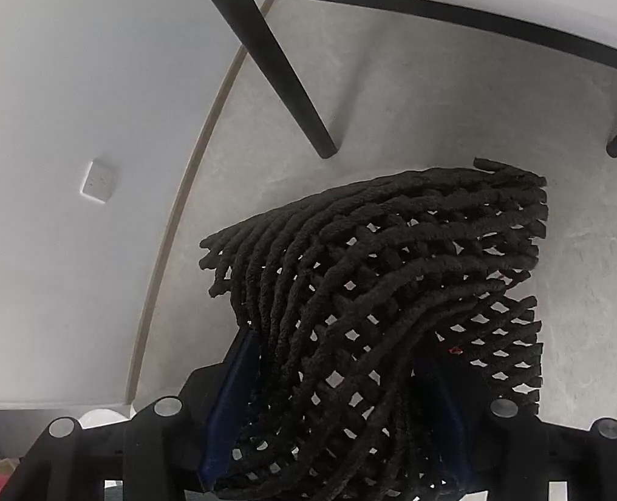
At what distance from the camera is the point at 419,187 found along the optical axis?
0.101 metres

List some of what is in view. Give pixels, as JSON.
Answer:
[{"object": "crumpled black foam net", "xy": [379, 268]}]

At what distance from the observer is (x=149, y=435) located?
66mm

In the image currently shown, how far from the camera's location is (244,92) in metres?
1.157

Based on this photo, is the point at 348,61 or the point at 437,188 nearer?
the point at 437,188

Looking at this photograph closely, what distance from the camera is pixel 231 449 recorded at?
0.077 meters

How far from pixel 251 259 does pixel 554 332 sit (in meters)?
0.799

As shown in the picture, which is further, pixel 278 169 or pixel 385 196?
pixel 278 169

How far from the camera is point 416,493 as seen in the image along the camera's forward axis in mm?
82

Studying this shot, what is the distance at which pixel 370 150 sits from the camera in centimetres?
92.6

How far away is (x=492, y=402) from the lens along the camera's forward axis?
2.83 inches

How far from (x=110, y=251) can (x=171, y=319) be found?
0.277m

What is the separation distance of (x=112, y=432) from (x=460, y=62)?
3.539 ft

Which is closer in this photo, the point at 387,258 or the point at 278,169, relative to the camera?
the point at 387,258

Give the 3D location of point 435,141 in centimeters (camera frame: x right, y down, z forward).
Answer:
(31.2, -26.9, 86.0)

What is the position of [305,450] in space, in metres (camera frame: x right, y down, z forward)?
(-0.001, 0.052, 0.087)

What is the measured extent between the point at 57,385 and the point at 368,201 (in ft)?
3.641

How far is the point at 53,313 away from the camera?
0.805 metres
